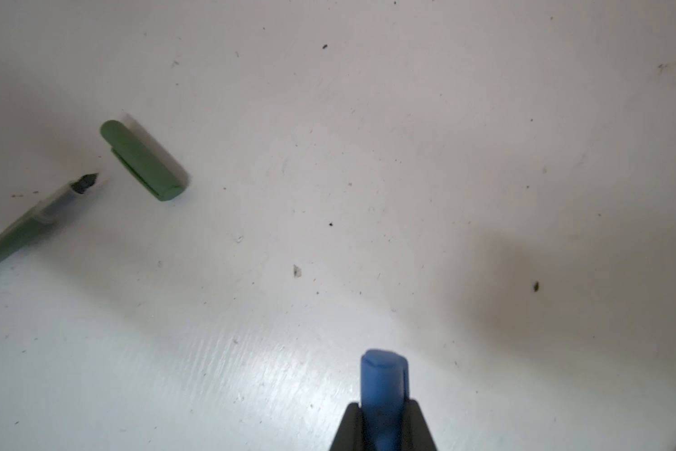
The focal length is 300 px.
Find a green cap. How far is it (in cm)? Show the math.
Position in the image: (146, 167)
Endpoints: (102, 124), (175, 196)
Span in pixels = √((175 − 102)² + (196 − 124)²) = 103 px
Real span ≈ 5.8 cm
Distance = focal length × real span ÷ span in pixels = 300 × 5.8 ÷ 103 = 16.9 cm
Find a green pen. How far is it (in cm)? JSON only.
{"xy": [40, 216], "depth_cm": 18.2}
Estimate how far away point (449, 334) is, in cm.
15.2
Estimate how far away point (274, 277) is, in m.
0.167
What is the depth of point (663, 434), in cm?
13.7
